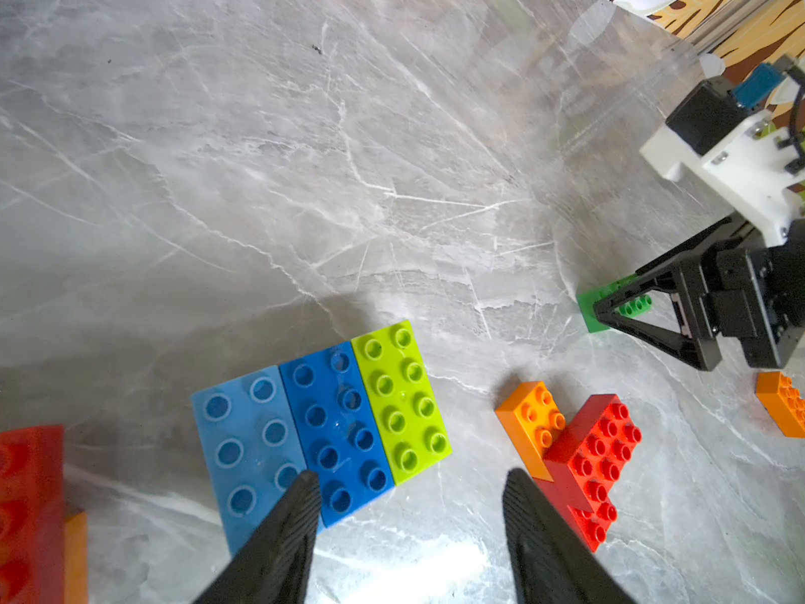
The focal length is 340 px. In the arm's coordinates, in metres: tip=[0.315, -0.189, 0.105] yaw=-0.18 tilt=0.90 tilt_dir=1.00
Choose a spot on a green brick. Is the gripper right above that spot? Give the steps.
Green brick: at (411, 429)
Where the gripper would land: (356, 468)
Error right in the picture ≈ 0.026 m
Error up in the picture ≈ 0.014 m
Picture right, in the arm's axes = (cos(yaw), sin(yaw)) = (cos(-0.18), sin(-0.18)) = (0.984, -0.179)
Picture up, in the arm's axes = (-sin(yaw), cos(yaw)) = (0.179, 0.984)
Move = error right · picture right + error up · picture up = 0.026 · (0.984, -0.179) + 0.014 · (0.179, 0.984) = (0.028, 0.009) m
Target = tip + move = (0.315, -0.189) + (0.028, 0.009) = (0.343, -0.180) m
Length of the move = √(0.028² + 0.009²) = 0.029 m
Lined up (within 0.02 m)? 0.029 ≥ 0.02, so no
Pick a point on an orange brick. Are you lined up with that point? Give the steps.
Orange brick: at (532, 420)
Where the gripper would land: (356, 468)
Error right in the picture ≈ 0.119 m
Error up in the picture ≈ 0.018 m
Picture right, in the arm's axes = (cos(yaw), sin(yaw)) = (cos(-0.18), sin(-0.18)) = (0.984, -0.179)
Picture up, in the arm's axes = (-sin(yaw), cos(yaw)) = (0.179, 0.984)
Move = error right · picture right + error up · picture up = 0.119 · (0.984, -0.179) + 0.018 · (0.179, 0.984) = (0.120, -0.004) m
Target = tip + move = (0.315, -0.189) + (0.120, -0.004) = (0.435, -0.193) m
Length of the move = √(0.120² + (-0.004)²) = 0.120 m
Lined up (within 0.02 m)? 0.120 ≥ 0.02, so no
